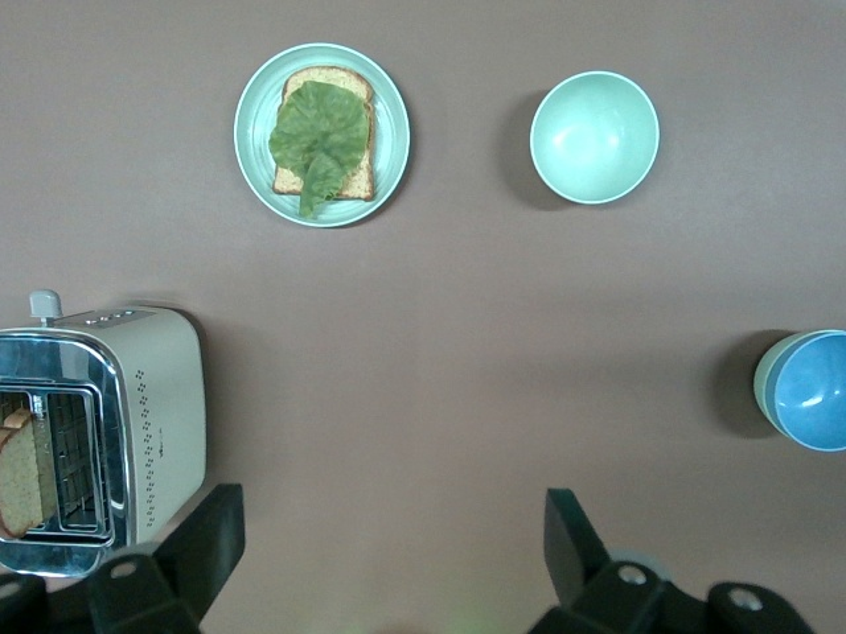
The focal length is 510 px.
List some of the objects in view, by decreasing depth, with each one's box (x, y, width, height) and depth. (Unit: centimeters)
1. blue bowl: [756, 330, 90, 122]; 61.0 cm
2. mint green plate: [234, 44, 176, 183]; 58.5 cm
3. mint green bowl: [530, 71, 130, 134]; 58.1 cm
4. bread slice: [272, 66, 103, 135]; 58.1 cm
5. mint green bowl: [753, 329, 89, 104]; 57.9 cm
6. green lettuce leaf: [268, 81, 102, 137]; 56.8 cm
7. bread slice: [0, 409, 57, 130]; 47.4 cm
8. silver toaster: [0, 291, 206, 286]; 47.3 cm

